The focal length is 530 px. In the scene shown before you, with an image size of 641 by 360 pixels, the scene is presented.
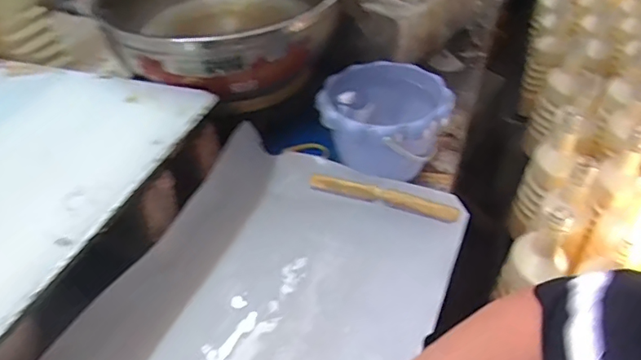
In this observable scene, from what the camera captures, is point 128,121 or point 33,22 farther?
point 33,22

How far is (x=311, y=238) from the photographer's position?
59.9 cm

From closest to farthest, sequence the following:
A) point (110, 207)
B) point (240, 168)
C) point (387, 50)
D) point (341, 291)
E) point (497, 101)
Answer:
point (110, 207) → point (341, 291) → point (240, 168) → point (387, 50) → point (497, 101)

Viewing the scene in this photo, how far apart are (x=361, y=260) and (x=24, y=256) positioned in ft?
1.067

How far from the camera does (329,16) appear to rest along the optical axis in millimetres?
663

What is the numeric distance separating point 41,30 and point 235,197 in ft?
1.246

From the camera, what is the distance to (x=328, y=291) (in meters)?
0.548

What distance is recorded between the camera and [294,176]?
676mm

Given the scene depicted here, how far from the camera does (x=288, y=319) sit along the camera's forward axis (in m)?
0.532

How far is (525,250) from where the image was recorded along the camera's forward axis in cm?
67.6

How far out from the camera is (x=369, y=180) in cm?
65.6

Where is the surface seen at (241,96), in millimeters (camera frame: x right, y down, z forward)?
(-96, -102, 643)

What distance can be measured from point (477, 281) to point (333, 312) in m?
0.513

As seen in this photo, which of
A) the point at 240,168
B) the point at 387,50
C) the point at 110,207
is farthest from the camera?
the point at 387,50

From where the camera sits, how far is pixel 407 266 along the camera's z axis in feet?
1.902

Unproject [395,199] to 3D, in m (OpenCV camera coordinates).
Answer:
(0.091, 0.024, 0.641)

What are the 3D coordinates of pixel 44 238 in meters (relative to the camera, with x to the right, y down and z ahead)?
(-0.244, 0.052, 0.465)

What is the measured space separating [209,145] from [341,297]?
0.229 meters

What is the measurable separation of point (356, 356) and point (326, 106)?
27.8cm

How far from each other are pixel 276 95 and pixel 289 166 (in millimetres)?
93

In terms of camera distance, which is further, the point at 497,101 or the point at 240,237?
the point at 497,101

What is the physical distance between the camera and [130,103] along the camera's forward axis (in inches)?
23.83

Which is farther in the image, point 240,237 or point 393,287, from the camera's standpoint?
point 240,237
